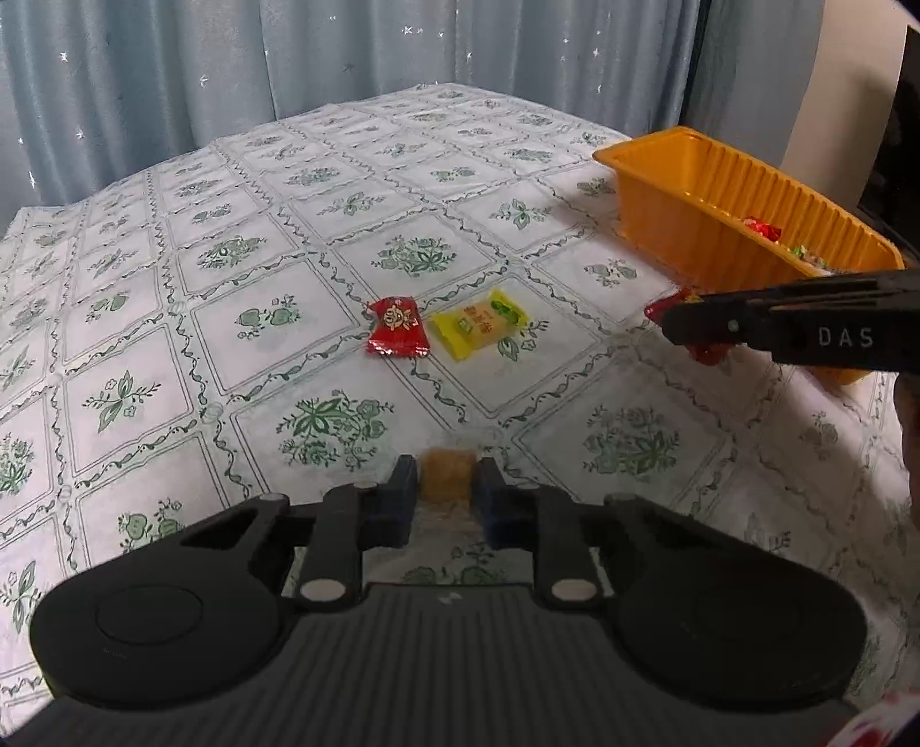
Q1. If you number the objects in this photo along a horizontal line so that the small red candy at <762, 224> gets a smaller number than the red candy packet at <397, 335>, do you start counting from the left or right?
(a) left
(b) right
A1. (b) right

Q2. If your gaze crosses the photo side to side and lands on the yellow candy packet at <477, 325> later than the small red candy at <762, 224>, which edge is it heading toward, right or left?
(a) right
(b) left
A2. (b) left

